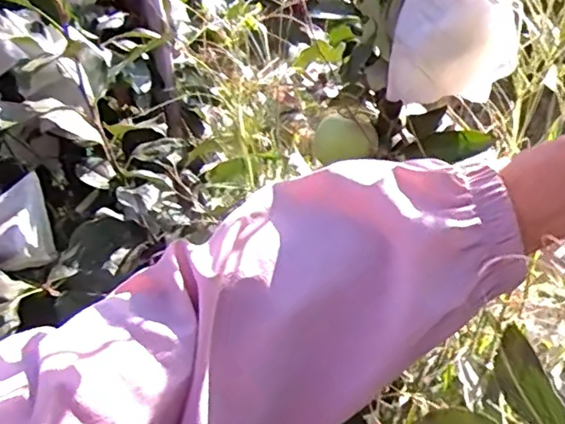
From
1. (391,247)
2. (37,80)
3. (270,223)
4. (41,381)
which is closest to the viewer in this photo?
(41,381)

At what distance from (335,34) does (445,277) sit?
354 mm

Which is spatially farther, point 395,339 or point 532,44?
point 532,44

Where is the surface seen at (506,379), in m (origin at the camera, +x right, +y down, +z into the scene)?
(0.135, 0.101, 0.354)

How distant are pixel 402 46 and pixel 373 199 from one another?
9.65 inches

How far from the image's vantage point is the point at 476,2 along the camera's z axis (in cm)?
45.2

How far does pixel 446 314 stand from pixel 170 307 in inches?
5.15

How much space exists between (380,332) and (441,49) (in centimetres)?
28.2

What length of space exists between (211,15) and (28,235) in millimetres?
507

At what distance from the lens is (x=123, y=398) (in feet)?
0.811

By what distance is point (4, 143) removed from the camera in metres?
1.001

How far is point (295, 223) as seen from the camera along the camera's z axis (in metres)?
0.298

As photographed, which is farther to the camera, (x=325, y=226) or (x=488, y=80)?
(x=488, y=80)

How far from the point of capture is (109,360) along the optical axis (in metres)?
0.256

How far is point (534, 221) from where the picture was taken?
0.290m

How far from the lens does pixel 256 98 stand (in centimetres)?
100.6

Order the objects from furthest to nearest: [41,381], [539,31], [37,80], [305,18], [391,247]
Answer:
[305,18], [37,80], [539,31], [391,247], [41,381]

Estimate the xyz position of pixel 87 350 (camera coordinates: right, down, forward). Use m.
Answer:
(-0.084, 0.060, 0.256)

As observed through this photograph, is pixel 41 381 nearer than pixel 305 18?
Yes

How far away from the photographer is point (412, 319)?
278 millimetres

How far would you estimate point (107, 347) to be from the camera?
261 mm

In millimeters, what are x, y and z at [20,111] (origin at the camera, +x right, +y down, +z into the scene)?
(-237, -91, 541)

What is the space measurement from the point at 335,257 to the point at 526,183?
0.327 ft
